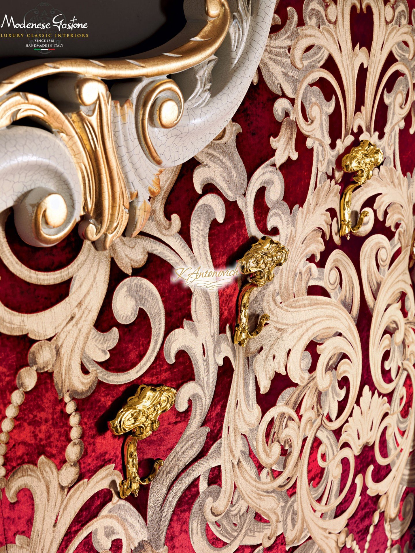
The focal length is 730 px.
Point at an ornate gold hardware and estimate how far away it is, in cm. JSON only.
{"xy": [140, 428], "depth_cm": 91.7}
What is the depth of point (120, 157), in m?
0.828
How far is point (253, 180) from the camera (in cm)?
102.9
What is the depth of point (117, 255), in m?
0.888
